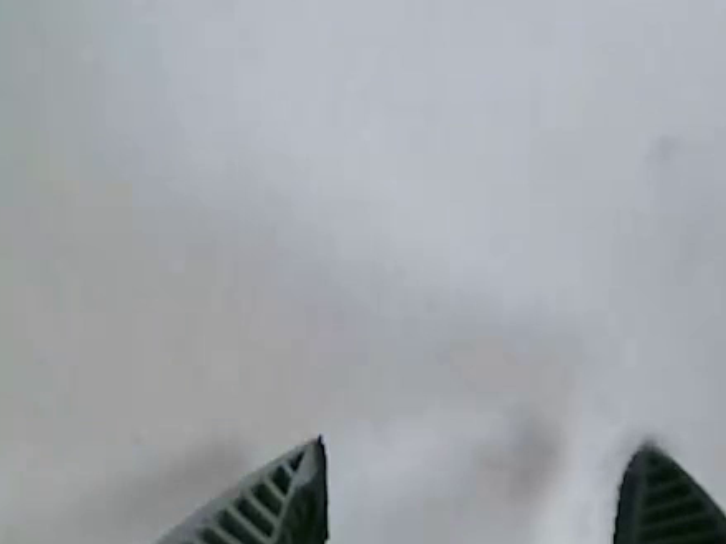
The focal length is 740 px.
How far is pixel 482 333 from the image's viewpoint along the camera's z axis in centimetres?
14.1

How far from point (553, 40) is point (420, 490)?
90 mm

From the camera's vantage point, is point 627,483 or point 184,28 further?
point 184,28

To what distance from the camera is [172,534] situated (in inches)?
3.91

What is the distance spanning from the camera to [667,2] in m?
0.15

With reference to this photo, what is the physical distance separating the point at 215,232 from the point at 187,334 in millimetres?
20

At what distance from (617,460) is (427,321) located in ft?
0.15

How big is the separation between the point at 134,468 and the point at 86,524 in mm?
13

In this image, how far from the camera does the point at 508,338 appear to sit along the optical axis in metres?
0.14

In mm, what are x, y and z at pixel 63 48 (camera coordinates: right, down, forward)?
(-56, -41, 143)

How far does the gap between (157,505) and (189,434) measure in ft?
0.05

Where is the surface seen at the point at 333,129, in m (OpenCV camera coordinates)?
(-0.006, -0.027, 0.144)

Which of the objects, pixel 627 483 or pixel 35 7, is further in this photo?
pixel 35 7

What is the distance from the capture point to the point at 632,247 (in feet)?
0.47

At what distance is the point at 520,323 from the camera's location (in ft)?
0.47

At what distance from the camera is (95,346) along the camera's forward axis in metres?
0.14

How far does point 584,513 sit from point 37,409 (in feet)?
0.34

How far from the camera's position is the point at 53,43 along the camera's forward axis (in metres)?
0.14

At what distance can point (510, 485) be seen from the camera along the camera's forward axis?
0.455ft

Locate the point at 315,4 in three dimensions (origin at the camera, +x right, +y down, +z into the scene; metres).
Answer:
(-0.009, -0.051, 0.146)
